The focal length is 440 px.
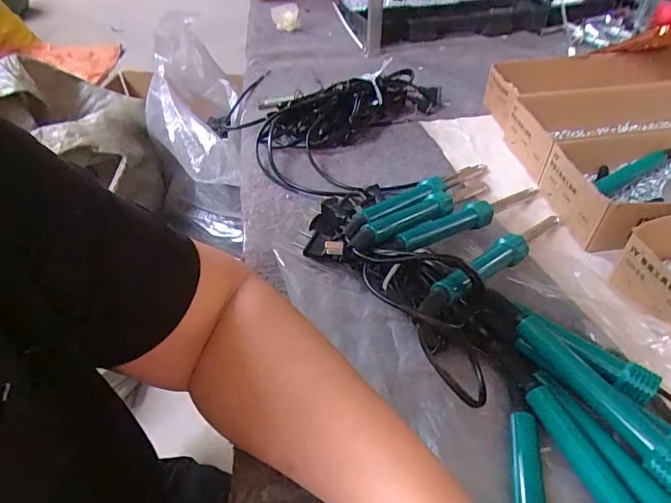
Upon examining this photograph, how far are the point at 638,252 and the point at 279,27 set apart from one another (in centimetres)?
82.7

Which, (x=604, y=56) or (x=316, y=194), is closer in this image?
(x=316, y=194)

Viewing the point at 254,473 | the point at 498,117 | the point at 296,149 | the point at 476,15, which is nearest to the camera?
the point at 254,473

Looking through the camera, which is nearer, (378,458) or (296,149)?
(378,458)

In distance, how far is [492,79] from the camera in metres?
0.599

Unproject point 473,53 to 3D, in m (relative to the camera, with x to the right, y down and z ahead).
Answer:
(0.252, -0.361, 0.812)

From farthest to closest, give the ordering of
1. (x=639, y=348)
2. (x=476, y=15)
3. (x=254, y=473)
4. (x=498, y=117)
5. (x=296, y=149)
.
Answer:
1. (x=476, y=15)
2. (x=498, y=117)
3. (x=296, y=149)
4. (x=639, y=348)
5. (x=254, y=473)

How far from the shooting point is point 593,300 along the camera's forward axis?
32.2 cm

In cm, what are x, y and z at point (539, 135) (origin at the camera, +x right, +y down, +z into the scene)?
(21.7, -12.3, 47.5)

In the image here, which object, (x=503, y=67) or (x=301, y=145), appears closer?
(x=301, y=145)

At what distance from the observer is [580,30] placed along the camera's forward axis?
2.558 feet

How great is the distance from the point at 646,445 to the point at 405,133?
42.3 centimetres

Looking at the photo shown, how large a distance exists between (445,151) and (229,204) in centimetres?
32.2

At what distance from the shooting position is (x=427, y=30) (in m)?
0.800

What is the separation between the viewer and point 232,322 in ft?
0.879

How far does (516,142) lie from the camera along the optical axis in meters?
0.522

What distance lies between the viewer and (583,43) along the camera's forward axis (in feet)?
2.437

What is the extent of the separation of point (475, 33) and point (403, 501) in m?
0.837

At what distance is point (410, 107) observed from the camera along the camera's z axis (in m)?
0.622

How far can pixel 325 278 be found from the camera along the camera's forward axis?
1.252 feet

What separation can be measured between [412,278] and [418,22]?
617mm

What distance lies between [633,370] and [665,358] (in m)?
0.026

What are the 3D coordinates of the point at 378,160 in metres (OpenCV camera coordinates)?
(0.052, -0.110, 0.538)
